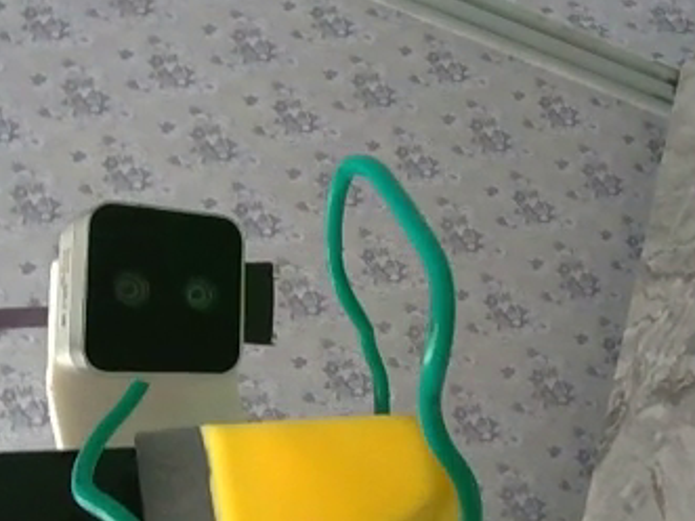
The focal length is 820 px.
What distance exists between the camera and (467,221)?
2.712 feet

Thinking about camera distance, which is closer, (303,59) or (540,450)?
(540,450)

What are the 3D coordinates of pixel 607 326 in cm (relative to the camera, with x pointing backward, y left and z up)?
(-82.1, -26.3, -6.7)

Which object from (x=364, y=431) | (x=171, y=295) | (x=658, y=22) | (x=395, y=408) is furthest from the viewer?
(x=658, y=22)

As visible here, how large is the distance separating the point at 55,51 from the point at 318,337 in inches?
14.85

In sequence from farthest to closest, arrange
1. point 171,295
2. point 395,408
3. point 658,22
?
1. point 658,22
2. point 395,408
3. point 171,295

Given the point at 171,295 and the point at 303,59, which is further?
the point at 303,59

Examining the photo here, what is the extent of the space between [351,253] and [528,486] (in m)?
0.278

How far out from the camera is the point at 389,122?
84.2cm

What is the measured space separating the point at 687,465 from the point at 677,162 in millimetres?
316

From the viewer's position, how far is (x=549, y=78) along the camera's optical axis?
88.7cm

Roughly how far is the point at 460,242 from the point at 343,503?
0.704 meters

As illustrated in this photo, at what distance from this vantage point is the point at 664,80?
0.881m

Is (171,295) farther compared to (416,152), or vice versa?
(416,152)

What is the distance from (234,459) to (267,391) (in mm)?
623

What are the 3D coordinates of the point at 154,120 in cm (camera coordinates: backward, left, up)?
(-80.1, 18.7, 13.5)

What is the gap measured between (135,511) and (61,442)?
0.041 meters

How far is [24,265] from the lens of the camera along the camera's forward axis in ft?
2.441

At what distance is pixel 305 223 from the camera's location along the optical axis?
79.8 centimetres

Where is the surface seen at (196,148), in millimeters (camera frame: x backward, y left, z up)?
(-800, 146, 108)

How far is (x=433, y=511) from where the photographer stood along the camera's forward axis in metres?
0.126

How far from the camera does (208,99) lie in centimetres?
81.6

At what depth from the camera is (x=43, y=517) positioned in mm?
167
